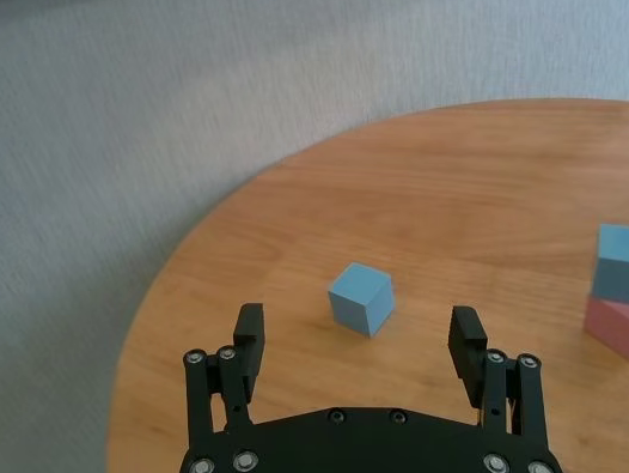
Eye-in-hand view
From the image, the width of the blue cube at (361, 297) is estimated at 4.3 cm.
